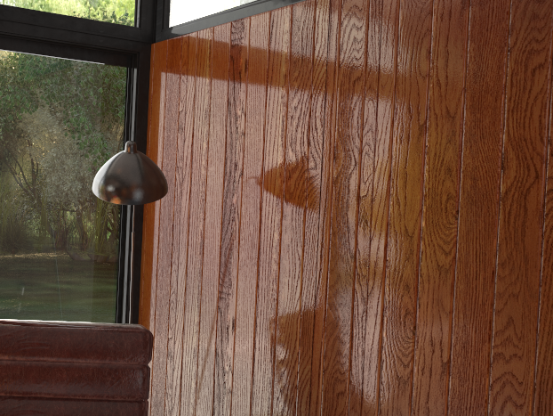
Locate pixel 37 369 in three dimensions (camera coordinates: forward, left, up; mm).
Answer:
(2564, 791, -534)

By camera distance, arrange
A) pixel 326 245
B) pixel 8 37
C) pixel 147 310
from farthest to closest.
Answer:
1. pixel 147 310
2. pixel 8 37
3. pixel 326 245

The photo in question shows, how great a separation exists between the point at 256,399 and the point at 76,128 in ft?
4.44

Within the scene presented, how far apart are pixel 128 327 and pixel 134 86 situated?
3.65 feet

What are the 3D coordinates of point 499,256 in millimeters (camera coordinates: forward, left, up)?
(1882, -516, -114)

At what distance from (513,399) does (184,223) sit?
1.56m

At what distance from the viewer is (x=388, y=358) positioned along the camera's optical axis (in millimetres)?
2157

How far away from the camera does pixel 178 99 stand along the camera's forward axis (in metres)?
3.13

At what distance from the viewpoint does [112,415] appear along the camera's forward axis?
257 centimetres

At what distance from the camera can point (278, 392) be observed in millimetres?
2543

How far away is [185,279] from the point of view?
3.04 metres

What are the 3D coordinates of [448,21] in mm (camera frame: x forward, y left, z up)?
(2025, -431, 468)

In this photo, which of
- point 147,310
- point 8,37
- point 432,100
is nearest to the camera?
point 432,100

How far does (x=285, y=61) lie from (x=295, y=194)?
0.44 metres

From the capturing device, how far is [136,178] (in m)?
2.59

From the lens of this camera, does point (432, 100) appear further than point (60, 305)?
No

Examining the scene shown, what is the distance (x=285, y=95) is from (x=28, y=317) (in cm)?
142

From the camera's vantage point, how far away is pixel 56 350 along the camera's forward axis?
8.49 feet

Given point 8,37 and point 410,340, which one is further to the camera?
point 8,37

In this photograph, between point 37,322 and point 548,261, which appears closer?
point 548,261

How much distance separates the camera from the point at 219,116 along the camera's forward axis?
2.88 meters

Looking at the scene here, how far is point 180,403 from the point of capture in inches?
120

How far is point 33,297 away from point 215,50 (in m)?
1.23
